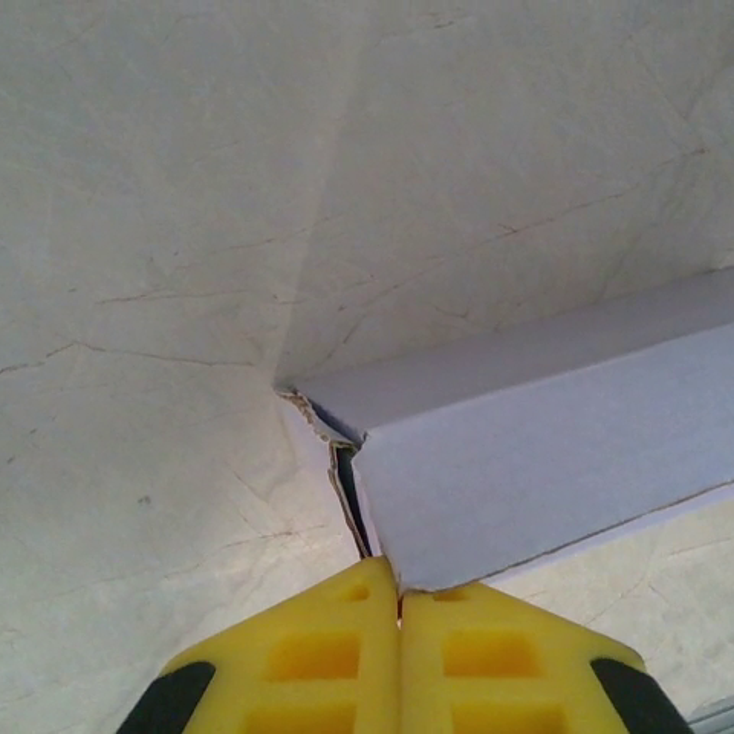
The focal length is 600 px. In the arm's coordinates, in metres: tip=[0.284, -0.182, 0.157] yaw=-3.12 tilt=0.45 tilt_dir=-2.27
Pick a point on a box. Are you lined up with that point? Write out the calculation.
Box: pixel (531, 480)
Spot straight below the gripper: (283, 420)
Error right in the image ≈ 0.021 m
Error up in the image ≈ 0.018 m (measured parallel to the ground, though from here the point appears below the landing spot)
Image right, in the arm's axes = (cos(yaw), sin(yaw)) = (cos(-3.12), sin(-3.12)) = (-1.000, -0.022)
Image up, in the arm's axes = (-sin(yaw), cos(yaw)) = (0.022, -1.000)
Move = error right × image right + error up × image up = 0.021 × (-1.000, -0.022) + 0.018 × (0.022, -1.000) = (-0.021, -0.018) m
Goal = tip + move = (0.284, -0.182) + (-0.021, -0.018) = (0.263, -0.200) m
Distance to move = √((-0.021)² + (-0.018)²) = 0.028 m
Lined up (within 0.02 m)? 0.028 ≥ 0.02, so no
